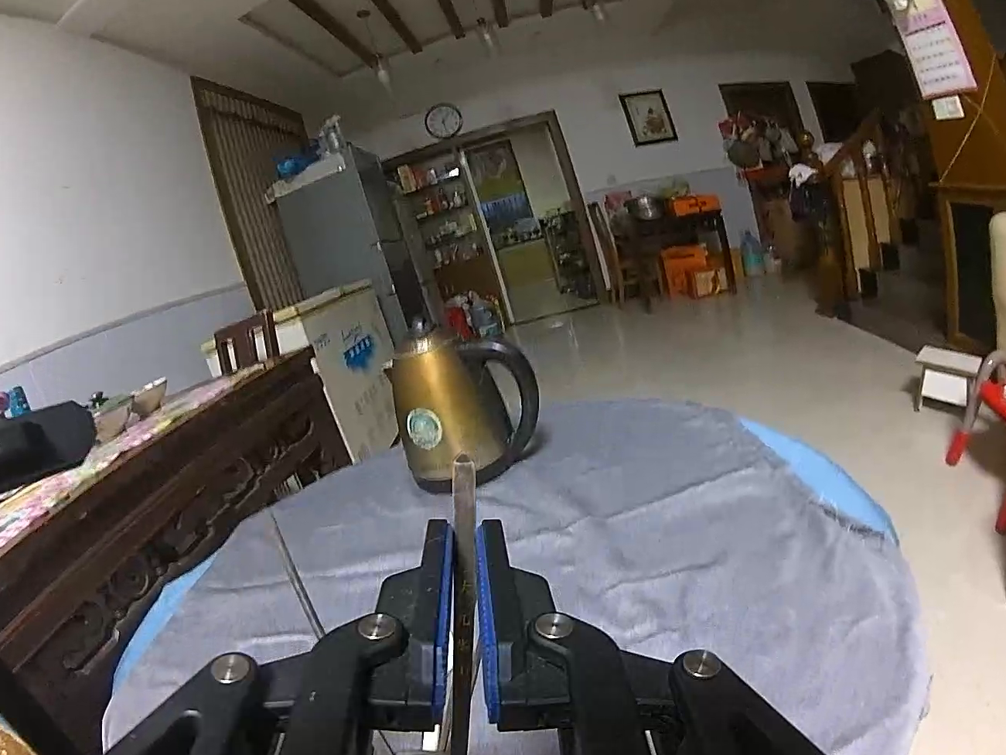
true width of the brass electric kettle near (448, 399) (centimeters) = 19.0
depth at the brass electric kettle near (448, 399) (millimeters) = 605
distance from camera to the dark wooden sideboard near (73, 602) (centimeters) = 40.2
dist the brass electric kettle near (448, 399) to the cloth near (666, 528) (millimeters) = 311
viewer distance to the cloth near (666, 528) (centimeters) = 42.5
